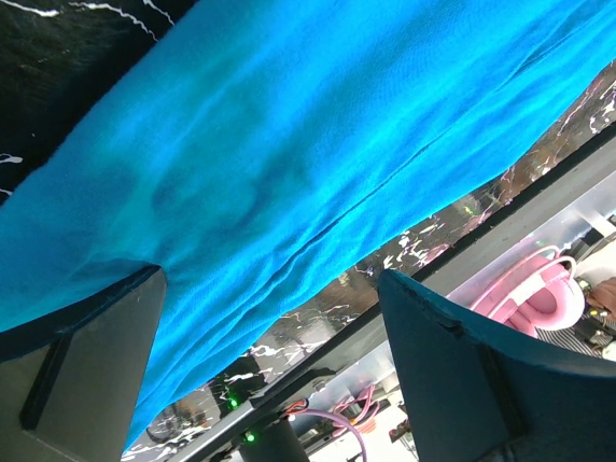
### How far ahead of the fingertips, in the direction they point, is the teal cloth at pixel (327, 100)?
Estimated 0.7 inches.

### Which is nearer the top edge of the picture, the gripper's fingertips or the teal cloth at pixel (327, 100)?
The teal cloth at pixel (327, 100) is nearer the top of the picture than the gripper's fingertips.

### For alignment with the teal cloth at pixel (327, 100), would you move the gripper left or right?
Going by the photo, right.

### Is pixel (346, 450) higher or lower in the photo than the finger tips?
In the photo, pixel (346, 450) appears lower than the finger tips.

